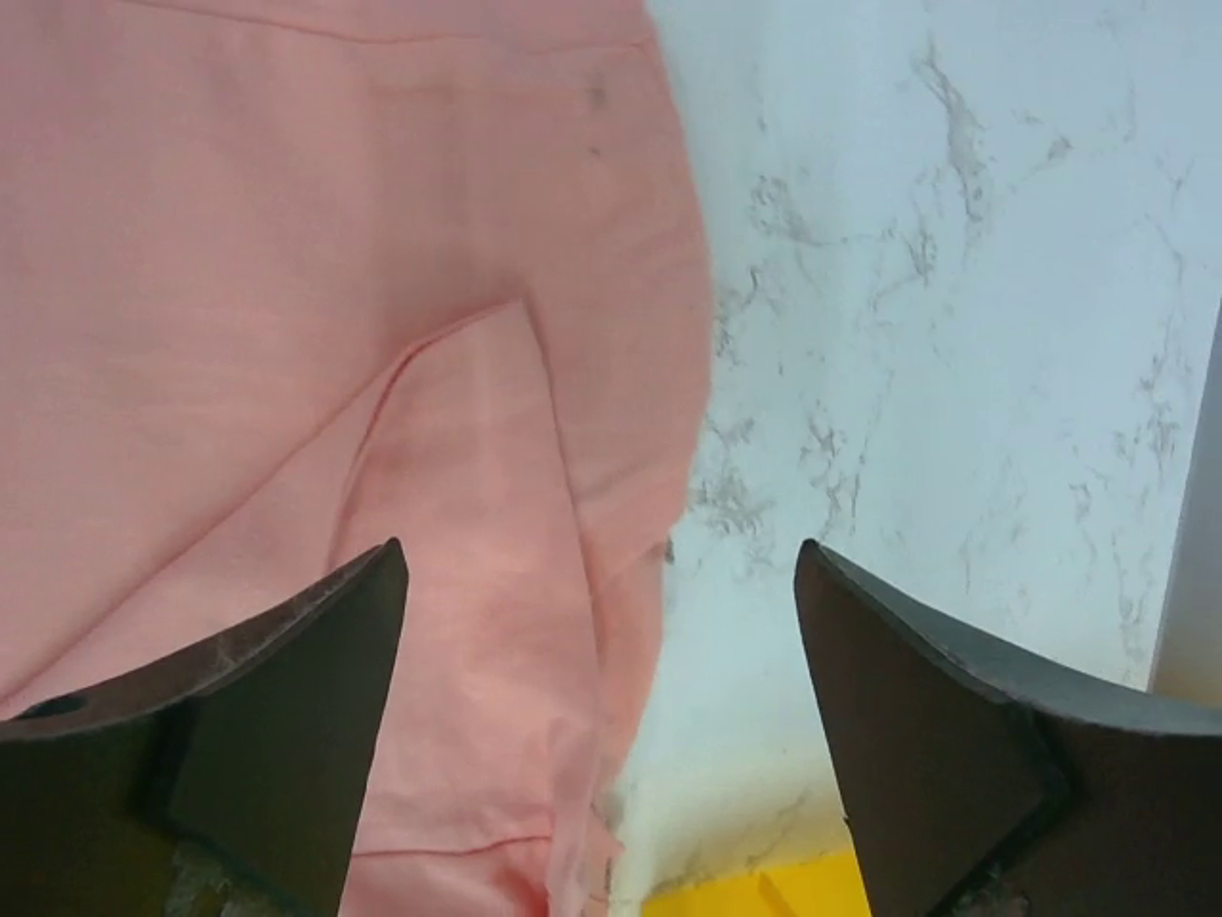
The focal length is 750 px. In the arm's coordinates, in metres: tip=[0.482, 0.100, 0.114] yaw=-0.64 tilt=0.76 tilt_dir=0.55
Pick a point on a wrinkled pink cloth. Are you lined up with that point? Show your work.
Wrinkled pink cloth: pixel (354, 268)
Where the gripper would land if it went straight down: (498, 476)
Offset right in the picture ≈ -0.041 m
Offset up in the picture ≈ 0.063 m
Picture right, in the arm's axes = (cos(yaw), sin(yaw)) = (cos(-0.64), sin(-0.64)) = (0.802, -0.597)
Picture up, in the arm's axes = (-sin(yaw), cos(yaw)) = (0.597, 0.802)
Move = offset right × picture right + offset up × picture up = -0.041 × (0.802, -0.597) + 0.063 × (0.597, 0.802) = (0.005, 0.075) m
New position = tip + move = (0.482, 0.100) + (0.005, 0.075) = (0.487, 0.175) m
Distance to move = √(0.005² + 0.075²) = 0.075 m
Lined up (within 0.02 m)? 0.075 ≥ 0.02, so no
